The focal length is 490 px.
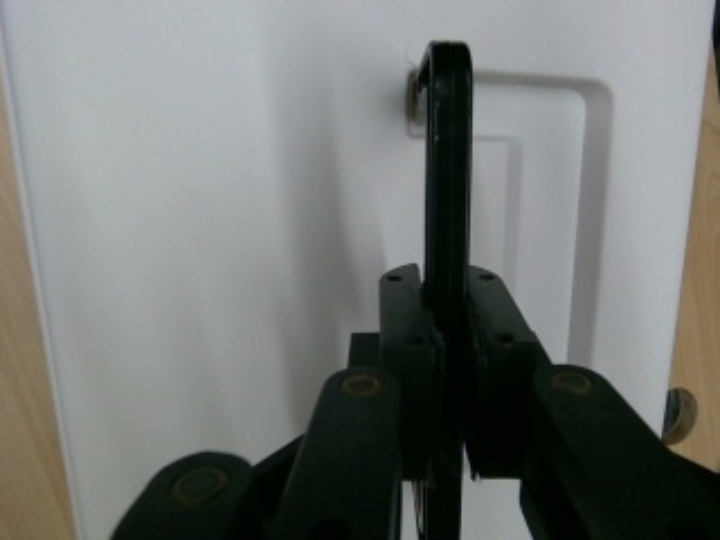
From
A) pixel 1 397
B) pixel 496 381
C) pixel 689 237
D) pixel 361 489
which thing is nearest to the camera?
pixel 361 489

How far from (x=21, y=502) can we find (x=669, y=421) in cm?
45.6

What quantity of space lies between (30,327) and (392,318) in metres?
0.268

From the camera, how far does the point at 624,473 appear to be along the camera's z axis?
0.169 feet

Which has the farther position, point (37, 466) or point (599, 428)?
point (37, 466)

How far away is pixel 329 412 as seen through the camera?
0.065 meters

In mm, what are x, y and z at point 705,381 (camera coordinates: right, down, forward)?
(287, 93, 385)

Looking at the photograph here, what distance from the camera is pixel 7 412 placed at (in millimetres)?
282

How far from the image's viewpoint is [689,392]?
0.383 m

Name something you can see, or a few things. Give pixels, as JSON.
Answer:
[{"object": "lid", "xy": [199, 226]}]

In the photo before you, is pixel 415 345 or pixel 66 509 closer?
pixel 415 345

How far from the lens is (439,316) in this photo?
0.087m

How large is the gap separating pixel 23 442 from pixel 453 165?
1.016 ft

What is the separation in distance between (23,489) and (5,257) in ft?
0.430

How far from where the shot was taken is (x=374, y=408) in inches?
2.57

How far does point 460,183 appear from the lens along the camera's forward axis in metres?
0.081

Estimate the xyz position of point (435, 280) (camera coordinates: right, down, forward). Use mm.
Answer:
(13, 2, 86)

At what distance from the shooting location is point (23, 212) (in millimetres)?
273
